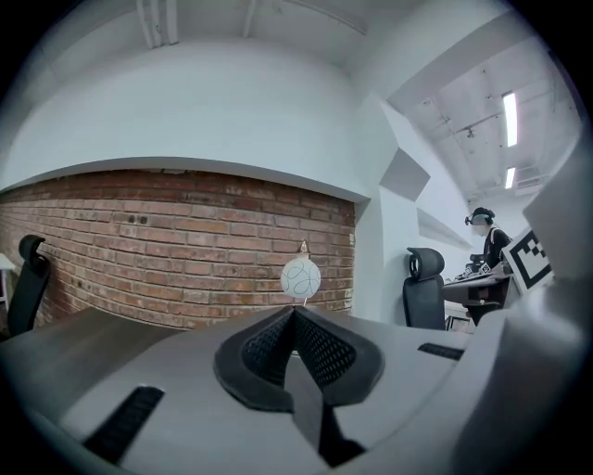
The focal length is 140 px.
The z-distance from the camera to the point at (313, 140) is 583 mm.
The camera sees the point at (408, 276) at a depth of 649 mm.
Looking at the point at (392, 254) and the point at (203, 190), the camera sits closer to the point at (203, 190).
